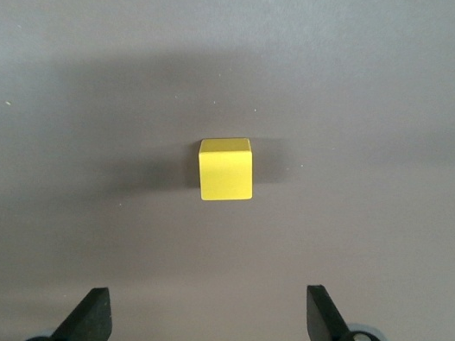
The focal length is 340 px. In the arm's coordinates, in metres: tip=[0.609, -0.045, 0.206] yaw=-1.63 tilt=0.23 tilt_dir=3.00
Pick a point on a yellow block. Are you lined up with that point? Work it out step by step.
Yellow block: at (224, 158)
Where the gripper would land: (221, 173)
Error right in the picture ≈ 0.003 m
Error up in the picture ≈ 0.015 m
Picture right, in the arm's axes = (cos(yaw), sin(yaw)) = (cos(-1.63), sin(-1.63)) = (-0.059, -0.998)
Picture up, in the arm's axes = (-sin(yaw), cos(yaw)) = (0.998, -0.059)
Move = error right · picture right + error up · picture up = 0.003 · (-0.059, -0.998) + 0.015 · (0.998, -0.059) = (0.015, -0.004) m
New position = tip + move = (0.609, -0.045) + (0.015, -0.004) = (0.624, -0.049) m
Length of the move = √(0.015² + (-0.004)²) = 0.016 m
Lined up (within 0.02 m)? 0.016 < 0.02, so yes
